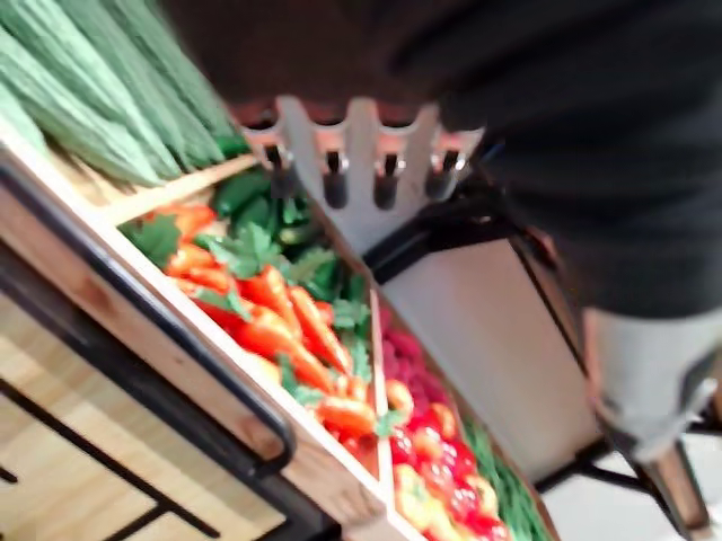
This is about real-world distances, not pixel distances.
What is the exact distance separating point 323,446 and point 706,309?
0.24 m

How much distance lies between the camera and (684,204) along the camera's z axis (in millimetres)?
61

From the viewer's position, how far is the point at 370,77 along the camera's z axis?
6.8 centimetres

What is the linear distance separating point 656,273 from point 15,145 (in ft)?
0.87

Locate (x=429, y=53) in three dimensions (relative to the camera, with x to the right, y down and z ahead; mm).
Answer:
(10, -39, 59)

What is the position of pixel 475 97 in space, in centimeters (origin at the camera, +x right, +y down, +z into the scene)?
(2.0, -3.5, 6.5)

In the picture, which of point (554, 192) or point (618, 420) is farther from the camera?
point (618, 420)

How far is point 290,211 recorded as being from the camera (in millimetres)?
539

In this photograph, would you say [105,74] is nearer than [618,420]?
No

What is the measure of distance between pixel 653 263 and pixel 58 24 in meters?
0.38

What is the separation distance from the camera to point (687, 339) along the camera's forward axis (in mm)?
104

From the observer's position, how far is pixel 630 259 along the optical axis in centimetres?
7.3

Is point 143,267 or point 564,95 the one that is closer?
point 564,95

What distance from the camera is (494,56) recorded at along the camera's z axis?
55 millimetres

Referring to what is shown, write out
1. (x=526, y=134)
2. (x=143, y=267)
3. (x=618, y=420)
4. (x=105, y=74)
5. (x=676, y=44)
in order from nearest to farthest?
(x=676, y=44) < (x=526, y=134) < (x=618, y=420) < (x=143, y=267) < (x=105, y=74)

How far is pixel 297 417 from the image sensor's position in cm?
24.3

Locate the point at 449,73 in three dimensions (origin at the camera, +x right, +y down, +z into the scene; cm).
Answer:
(1.4, -3.8, 6.2)

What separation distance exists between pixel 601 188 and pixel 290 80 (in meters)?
0.06

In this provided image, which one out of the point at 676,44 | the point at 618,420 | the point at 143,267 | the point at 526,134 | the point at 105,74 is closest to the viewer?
the point at 676,44

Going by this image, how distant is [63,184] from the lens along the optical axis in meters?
0.18

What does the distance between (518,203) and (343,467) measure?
0.25 meters

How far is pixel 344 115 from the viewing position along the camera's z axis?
90 mm
